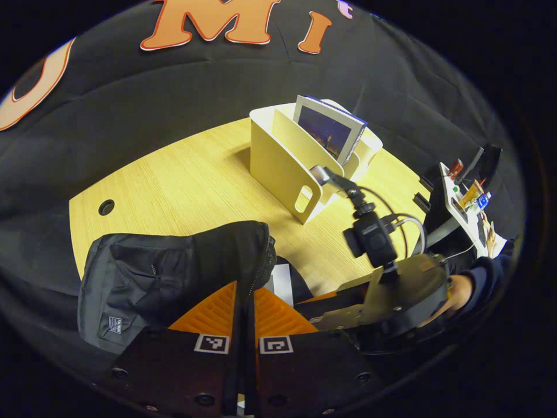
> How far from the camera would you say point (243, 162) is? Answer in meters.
0.528
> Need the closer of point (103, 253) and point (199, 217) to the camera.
point (103, 253)
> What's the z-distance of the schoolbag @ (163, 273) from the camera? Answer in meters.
0.267
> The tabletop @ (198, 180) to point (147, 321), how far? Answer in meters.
0.402
